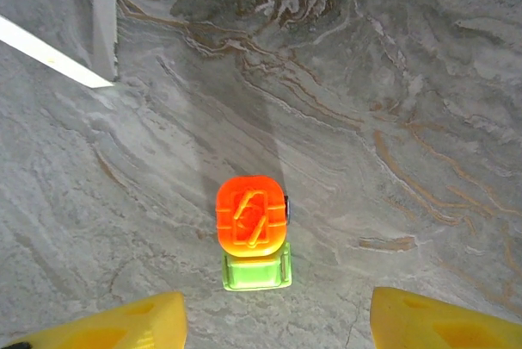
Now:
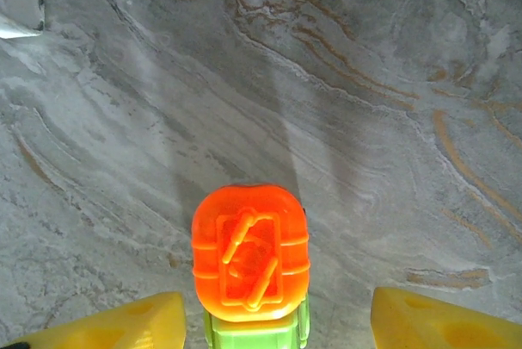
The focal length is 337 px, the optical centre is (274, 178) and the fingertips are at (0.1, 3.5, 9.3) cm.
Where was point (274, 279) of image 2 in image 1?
[264, 228]
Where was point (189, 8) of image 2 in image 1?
[212, 65]
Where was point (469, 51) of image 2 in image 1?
[396, 91]
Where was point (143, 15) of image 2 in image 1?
[181, 70]
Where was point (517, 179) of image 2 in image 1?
[431, 175]
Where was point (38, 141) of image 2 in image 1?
[110, 154]
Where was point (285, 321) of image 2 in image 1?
[272, 258]
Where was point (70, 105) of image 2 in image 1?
[132, 130]
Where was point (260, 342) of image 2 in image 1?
[256, 271]
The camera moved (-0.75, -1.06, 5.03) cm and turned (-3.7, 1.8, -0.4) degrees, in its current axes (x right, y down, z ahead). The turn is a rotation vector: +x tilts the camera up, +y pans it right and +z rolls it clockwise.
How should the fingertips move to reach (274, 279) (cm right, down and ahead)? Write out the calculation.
Match in image 1: (264, 228)
Lens distortion: small
Corrected for the turn = (264, 228) rotated by (3.7, -1.8, 0.4) degrees = (253, 206)
Shift in y = 206 - 279 = -73 px
Pixels from centre = 206 - 178 = 28 px
Depth = (focal length * move down - pixels from centre * move ahead) / shift = (337 * (-1.06) - 28 * 5.03) / (-73) = (-357.22 - 140.84) / (-73) = -498.06 / (-73) = 6.8 cm
Right of the camera = (x - centre x) * depth / focal length = (274 - 274) * 6.8 / 337 = 0.0 cm
Down from the camera = (y - centre y) * depth / focal length = (279 - 178) * 6.8 / 337 = 2.0 cm
Offset = (right, down, depth) - fingertips = (0.0, 2.0, 6.8) - (0.1, 3.5, 9.3) = (-0.1, -1.5, -2.5) cm
Between the fingers? no
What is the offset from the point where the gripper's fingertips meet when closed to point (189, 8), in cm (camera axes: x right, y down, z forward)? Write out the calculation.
Match in image 1: (212, 65)
Lens distortion: small
Corrected for the turn = (212, 65) rotated by (3.7, -1.8, 0.4) degrees = (200, 39)
Shift in y = 39 - 8 = 31 px
Pixels from centre = 39 - 178 = -139 px
Depth = (focal length * move down - pixels from centre * move ahead) / shift = (337 * (-1.06) - (-139) * 5.03) / 31 = (-357.22 - (-699.17)) / 31 = 341.95 / 31 = 11.0 cm
Right of the camera = (x - centre x) * depth / focal length = (189 - 274) * 11.0 / 337 = -2.8 cm
Down from the camera = (y - centre y) * depth / focal length = (8 - 178) * 11.0 / 337 = -5.5 cm
Offset = (right, down, depth) - fingertips = (-2.8, -5.5, 11.0) - (0.1, 3.5, 9.3) = (-2.9, -9.0, 1.7) cm
Between the fingers? no
